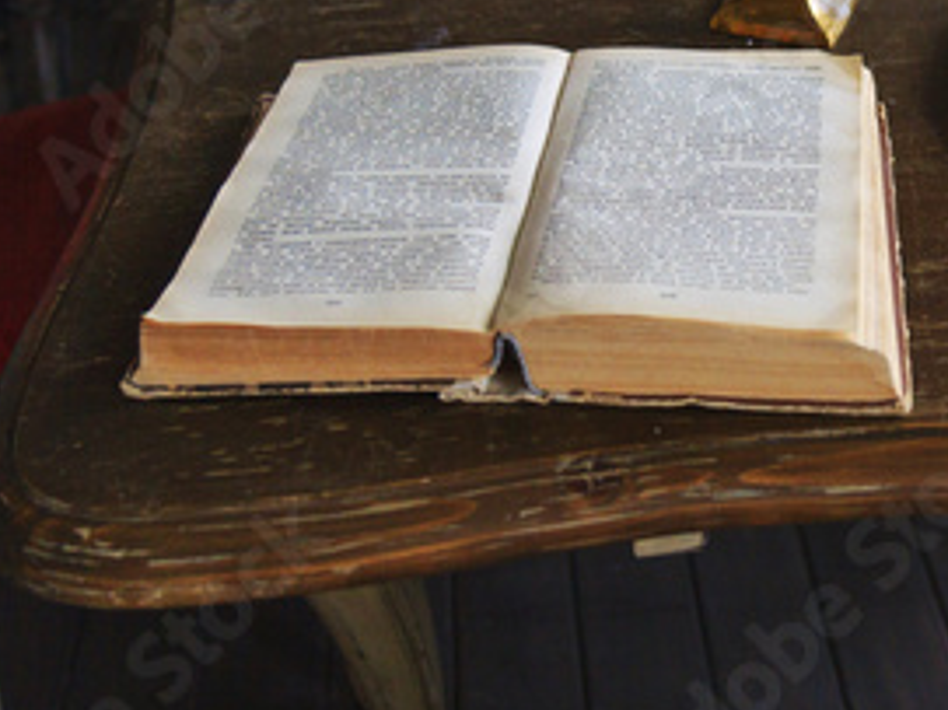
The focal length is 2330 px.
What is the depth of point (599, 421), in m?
0.970
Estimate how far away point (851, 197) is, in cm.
101.8
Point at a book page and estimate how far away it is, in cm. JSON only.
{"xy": [376, 194], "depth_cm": 103.4}
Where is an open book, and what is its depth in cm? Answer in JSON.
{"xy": [554, 236], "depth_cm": 99.7}
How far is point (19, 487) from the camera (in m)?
0.944
